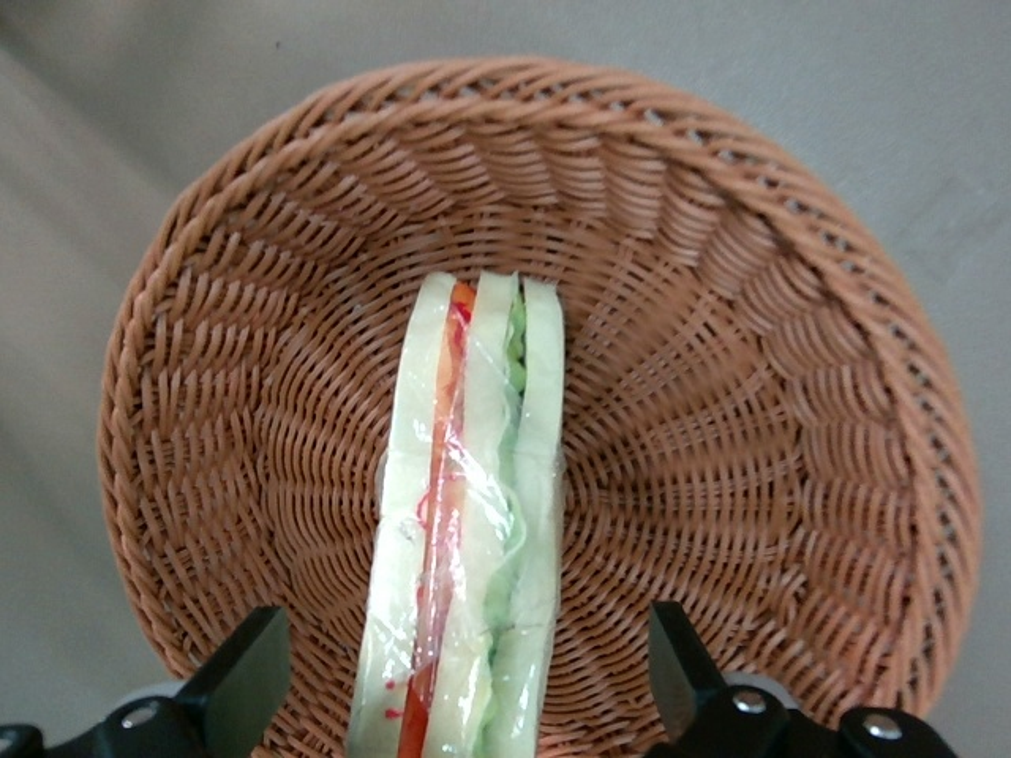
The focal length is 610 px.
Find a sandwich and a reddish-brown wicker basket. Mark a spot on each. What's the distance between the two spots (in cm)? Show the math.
Sandwich: at (473, 521), depth ≈ 16.5 cm
Reddish-brown wicker basket: at (743, 397), depth ≈ 22.0 cm
Difference in the image plane ≈ 9.9 cm
Depth difference = 22.0 - 16.5 = 5.5 cm
Distance = sqrt(difference in the image plane^2 + depth difference^2) = sqrt(9.9^2 + 5.5^2) = 11.3 cm
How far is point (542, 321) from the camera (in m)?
0.198
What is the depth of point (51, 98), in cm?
26.1
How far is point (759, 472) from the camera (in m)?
0.225
